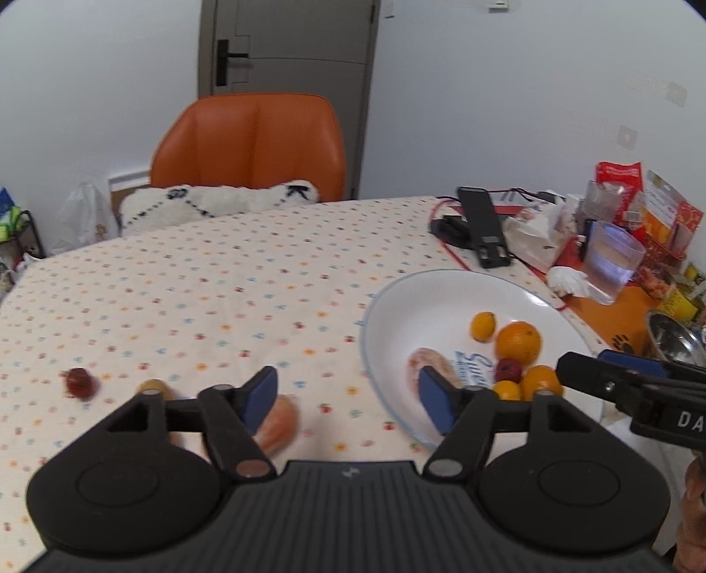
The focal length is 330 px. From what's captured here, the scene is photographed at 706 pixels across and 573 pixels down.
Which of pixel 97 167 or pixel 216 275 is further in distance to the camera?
pixel 97 167

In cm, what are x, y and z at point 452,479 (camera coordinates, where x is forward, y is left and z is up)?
(5.5, -2.0, -3.6)

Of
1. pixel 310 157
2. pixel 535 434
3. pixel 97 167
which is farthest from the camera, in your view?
pixel 97 167

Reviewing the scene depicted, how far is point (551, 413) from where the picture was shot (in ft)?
0.259

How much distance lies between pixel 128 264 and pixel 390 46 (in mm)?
1552

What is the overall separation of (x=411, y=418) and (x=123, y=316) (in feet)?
0.902

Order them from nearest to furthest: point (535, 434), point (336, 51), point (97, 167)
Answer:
point (535, 434)
point (97, 167)
point (336, 51)

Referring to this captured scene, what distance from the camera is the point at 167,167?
637mm

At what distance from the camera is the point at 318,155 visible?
65.0 centimetres

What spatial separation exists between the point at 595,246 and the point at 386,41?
4.952 ft

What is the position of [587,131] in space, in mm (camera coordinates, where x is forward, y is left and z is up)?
(618, -627, 433)

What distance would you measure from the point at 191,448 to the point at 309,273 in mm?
216

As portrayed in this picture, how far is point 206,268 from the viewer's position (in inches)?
13.36

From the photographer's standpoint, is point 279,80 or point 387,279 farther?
point 279,80

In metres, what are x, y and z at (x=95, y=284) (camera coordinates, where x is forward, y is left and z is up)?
(0.297, 0.294, 0.012)

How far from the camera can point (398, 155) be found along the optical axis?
144.5 cm

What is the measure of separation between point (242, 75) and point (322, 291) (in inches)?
56.70

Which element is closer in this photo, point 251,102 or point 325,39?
point 251,102

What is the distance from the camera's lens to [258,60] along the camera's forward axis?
1201 mm

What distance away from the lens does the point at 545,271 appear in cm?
40.3

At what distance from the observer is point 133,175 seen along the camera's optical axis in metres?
1.263

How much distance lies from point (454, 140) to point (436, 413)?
121.6cm

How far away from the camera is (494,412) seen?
8.4 centimetres
